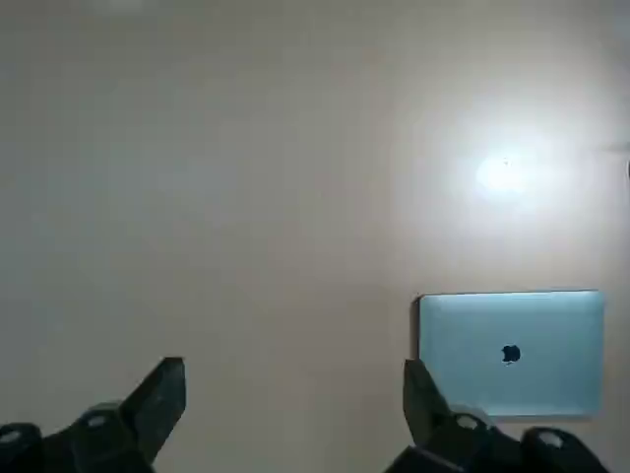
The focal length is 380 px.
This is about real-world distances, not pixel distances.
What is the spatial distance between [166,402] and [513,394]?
26.14 inches

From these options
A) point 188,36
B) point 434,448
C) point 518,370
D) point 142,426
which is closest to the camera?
point 434,448

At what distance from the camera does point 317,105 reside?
1.968ft

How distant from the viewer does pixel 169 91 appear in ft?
1.97

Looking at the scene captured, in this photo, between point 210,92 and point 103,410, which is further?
point 210,92

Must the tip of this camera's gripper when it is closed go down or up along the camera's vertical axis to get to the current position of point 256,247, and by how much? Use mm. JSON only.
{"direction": "up", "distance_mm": 41}

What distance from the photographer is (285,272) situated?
62.5cm

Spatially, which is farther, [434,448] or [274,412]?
[274,412]

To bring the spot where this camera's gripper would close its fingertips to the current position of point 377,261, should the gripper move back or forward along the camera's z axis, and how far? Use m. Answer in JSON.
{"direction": "forward", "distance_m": 0.466}

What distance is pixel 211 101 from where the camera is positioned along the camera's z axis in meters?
0.60

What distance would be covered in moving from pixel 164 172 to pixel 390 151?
0.36m

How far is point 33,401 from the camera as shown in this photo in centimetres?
64.8

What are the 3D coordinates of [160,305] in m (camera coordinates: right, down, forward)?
(-0.259, 0.106, 0.631)

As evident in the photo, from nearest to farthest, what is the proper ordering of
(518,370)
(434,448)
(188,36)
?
(434,448)
(188,36)
(518,370)

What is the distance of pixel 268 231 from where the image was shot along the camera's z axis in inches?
24.36

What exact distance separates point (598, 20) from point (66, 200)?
886 millimetres

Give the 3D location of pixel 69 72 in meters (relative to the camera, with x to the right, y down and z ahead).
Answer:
(-0.391, -0.268, 0.598)

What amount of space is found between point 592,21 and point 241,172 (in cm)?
59.1

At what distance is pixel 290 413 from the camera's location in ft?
2.12

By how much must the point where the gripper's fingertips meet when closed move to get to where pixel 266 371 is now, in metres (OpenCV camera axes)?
(-0.077, 0.168, 0.484)

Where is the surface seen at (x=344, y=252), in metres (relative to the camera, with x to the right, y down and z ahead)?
(0.044, 0.018, 0.621)

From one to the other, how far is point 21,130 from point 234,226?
1.228 feet

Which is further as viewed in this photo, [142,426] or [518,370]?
[518,370]

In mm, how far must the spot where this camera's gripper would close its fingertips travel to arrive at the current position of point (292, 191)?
476

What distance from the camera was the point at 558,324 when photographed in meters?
0.62

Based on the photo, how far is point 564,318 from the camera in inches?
24.46

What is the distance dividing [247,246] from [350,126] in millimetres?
253
